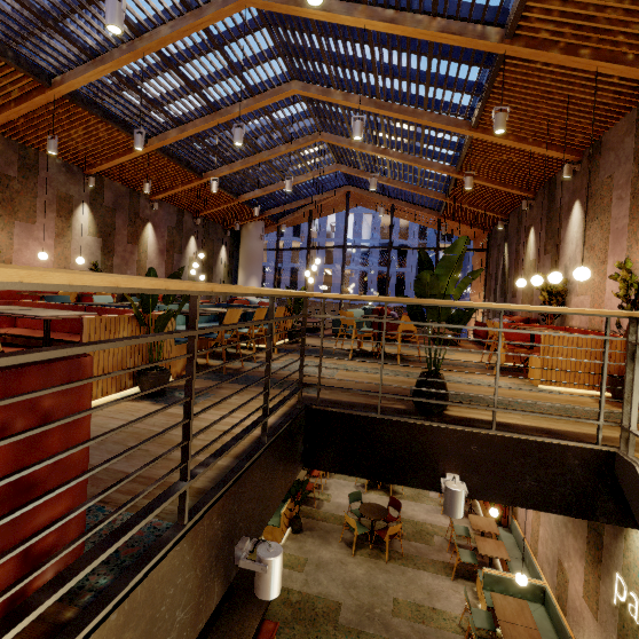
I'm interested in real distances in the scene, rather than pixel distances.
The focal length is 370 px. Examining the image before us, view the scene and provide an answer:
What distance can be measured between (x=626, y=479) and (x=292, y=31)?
8.07 meters

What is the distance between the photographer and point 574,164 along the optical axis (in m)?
7.44

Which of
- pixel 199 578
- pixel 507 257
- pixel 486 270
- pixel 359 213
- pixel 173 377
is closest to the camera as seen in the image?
pixel 199 578

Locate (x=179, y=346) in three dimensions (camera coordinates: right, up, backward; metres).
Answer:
(-1.73, -0.32, -4.50)

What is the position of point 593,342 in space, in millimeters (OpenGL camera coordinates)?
(3750, -303, -5130)

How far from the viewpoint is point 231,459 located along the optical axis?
2.45 meters

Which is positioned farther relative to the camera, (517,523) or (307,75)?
(517,523)

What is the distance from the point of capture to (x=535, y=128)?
6.83 m

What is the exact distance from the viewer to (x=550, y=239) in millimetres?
8538

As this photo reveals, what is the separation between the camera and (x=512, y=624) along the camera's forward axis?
679cm

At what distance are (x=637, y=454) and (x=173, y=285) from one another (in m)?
3.73

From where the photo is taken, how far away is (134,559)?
1.52 metres

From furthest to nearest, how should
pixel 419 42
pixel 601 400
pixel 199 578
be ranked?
pixel 419 42
pixel 601 400
pixel 199 578

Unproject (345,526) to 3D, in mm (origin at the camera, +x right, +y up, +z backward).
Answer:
(697, -5671, -10459)

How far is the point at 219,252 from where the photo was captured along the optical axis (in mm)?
17416

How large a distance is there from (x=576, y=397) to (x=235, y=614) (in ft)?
19.8

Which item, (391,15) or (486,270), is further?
(486,270)

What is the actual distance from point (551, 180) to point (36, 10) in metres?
10.5

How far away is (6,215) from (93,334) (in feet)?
24.4

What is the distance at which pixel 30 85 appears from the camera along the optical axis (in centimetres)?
662

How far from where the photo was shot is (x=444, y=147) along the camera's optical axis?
9360 mm

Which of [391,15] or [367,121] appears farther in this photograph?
[367,121]

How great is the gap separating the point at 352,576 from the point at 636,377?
803 centimetres
